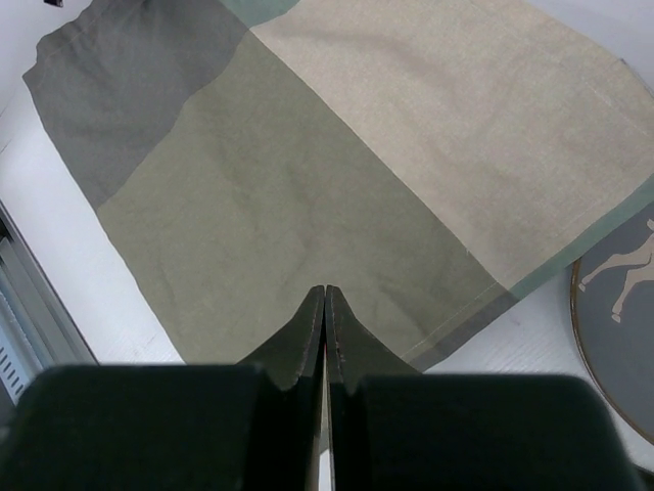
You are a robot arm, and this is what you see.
Q1. Of point (x=169, y=99) and point (x=398, y=279), which sits deeper in the scene?
A1. Point (x=169, y=99).

Q2. Which is the closer of the two, point (x=526, y=38) or point (x=11, y=363)?
A2. Point (x=526, y=38).

Q3. How far is point (x=405, y=268) located from point (x=439, y=60)? A rough figure will do. Don't use digits.
A3. Seventeen centimetres.

Q4. What's the z-distance of point (x=276, y=284) from the camera? A rough figure will do. Don't use digits.
A4. Thirty-six centimetres.

Q5. How far from point (x=11, y=363) is point (x=526, y=38)? A rough figure will do. Don't use digits.
A5. Sixty-two centimetres.

Q6. What's the depth of point (x=405, y=268) in this frame? A rough figure will do. Don't use digits.
A6. Thirty-two centimetres.

Q7. For this image, determine the depth of point (x=439, y=60). A rough figure will do. Don't use digits.
A7. Thirty-one centimetres.

